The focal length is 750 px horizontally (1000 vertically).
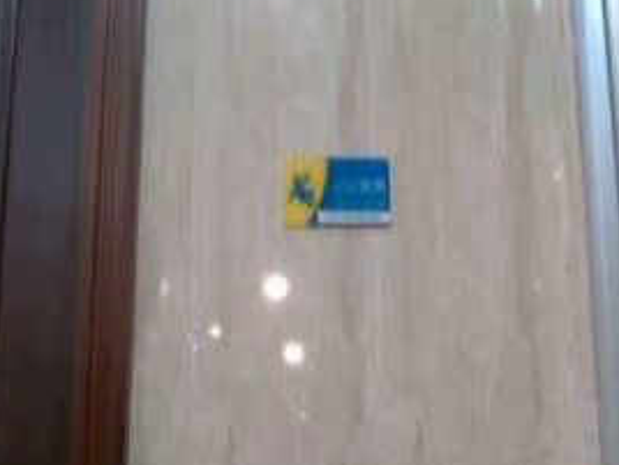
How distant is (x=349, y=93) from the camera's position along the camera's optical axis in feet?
2.877

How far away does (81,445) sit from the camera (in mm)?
782

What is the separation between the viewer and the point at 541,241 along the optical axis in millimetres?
835

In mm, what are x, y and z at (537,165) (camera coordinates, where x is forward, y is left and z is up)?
(857, -266, 59)

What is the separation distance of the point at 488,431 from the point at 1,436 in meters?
0.558

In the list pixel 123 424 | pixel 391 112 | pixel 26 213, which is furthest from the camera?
pixel 26 213

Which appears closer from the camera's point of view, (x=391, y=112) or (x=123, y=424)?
(x=123, y=424)

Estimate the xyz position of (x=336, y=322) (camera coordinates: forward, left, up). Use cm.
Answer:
(81.2, -3.1, -7.3)

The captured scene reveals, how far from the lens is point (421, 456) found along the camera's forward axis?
77.6 cm

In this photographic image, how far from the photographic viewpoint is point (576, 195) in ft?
2.784

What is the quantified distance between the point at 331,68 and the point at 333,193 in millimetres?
114

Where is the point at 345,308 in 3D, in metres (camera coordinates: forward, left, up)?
(0.816, -0.041, -0.062)

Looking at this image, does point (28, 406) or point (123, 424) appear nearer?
point (123, 424)

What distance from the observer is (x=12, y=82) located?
39.80 inches

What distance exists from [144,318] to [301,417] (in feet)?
0.599

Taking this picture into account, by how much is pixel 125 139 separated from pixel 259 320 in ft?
0.693

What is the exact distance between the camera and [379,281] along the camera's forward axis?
82.3cm

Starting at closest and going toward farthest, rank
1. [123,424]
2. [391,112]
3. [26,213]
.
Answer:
[123,424], [391,112], [26,213]

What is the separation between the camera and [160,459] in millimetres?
778

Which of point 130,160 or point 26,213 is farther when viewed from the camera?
point 26,213

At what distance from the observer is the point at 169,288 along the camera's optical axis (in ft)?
2.696

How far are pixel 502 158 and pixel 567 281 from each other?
130mm

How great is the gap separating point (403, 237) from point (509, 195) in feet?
0.426
